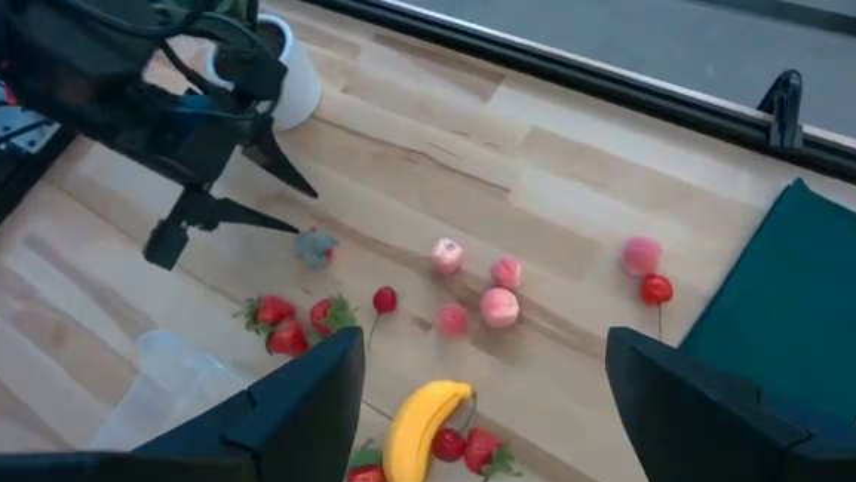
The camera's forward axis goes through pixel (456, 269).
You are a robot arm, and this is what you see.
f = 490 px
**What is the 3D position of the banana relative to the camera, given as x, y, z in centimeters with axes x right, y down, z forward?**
-1.9, 10.8, 37.2

